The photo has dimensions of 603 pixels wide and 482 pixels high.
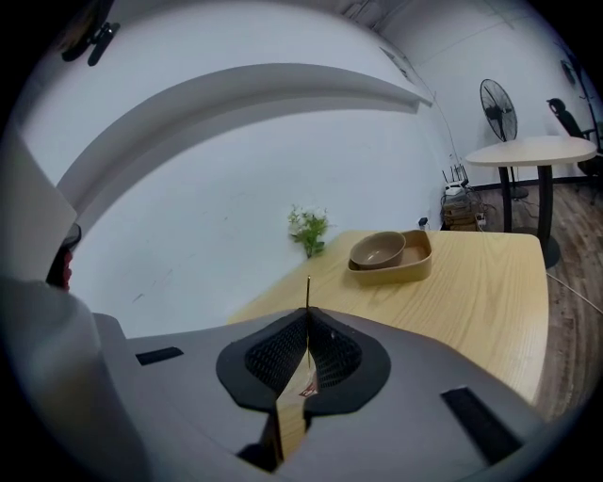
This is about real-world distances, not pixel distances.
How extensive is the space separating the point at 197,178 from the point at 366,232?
2.056 feet

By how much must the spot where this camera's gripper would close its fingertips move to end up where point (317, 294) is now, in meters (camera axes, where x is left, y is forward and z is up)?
(-0.038, 0.237, -0.087)

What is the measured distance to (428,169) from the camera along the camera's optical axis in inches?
43.07

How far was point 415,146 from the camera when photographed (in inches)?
39.32

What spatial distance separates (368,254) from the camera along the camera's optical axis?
1.044 ft

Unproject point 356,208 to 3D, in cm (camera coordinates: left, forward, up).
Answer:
(-25.1, 67.0, 14.9)

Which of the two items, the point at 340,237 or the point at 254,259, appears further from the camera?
the point at 340,237

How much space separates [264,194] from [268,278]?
30.6cm

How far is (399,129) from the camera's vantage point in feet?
2.889

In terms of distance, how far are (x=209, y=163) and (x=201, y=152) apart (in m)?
0.058

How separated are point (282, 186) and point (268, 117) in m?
0.321

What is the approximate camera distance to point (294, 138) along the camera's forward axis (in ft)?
1.729

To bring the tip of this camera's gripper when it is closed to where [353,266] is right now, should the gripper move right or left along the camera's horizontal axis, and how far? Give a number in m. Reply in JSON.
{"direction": "right", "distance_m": 0.111}

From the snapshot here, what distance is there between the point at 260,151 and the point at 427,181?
148.9 centimetres

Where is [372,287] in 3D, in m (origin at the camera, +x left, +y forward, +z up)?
(-0.139, 0.271, -0.102)

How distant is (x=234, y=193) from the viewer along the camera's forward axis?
446mm

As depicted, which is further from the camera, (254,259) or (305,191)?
(305,191)

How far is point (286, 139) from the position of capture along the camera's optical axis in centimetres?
51.3

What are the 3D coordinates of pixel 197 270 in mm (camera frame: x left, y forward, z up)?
(362, 403, -107)

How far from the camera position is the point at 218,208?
1.399 ft

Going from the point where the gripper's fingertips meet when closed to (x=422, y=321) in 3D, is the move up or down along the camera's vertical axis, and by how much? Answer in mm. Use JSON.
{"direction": "down", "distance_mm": 77}

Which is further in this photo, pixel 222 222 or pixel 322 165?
pixel 322 165

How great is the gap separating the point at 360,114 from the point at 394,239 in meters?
0.904

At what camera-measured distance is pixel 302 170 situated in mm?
546

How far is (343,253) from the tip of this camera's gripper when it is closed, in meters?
0.369
